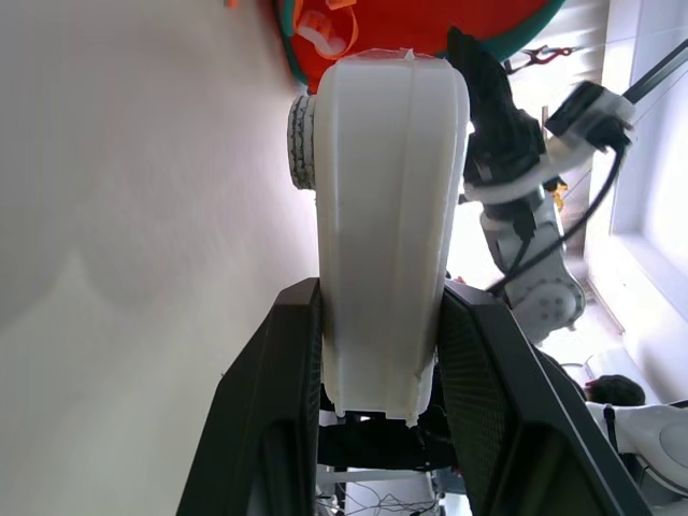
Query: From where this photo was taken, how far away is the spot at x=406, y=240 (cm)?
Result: That's 7.7 cm.
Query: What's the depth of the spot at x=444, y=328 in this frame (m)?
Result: 0.084 m or so.
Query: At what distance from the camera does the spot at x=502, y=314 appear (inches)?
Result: 2.9 in or so.
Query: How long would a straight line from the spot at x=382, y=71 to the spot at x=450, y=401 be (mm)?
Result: Straight line: 61 mm.
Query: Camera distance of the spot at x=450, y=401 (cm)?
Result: Roughly 7.9 cm from the viewpoint.
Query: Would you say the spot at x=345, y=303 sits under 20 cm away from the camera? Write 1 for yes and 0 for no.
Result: 1
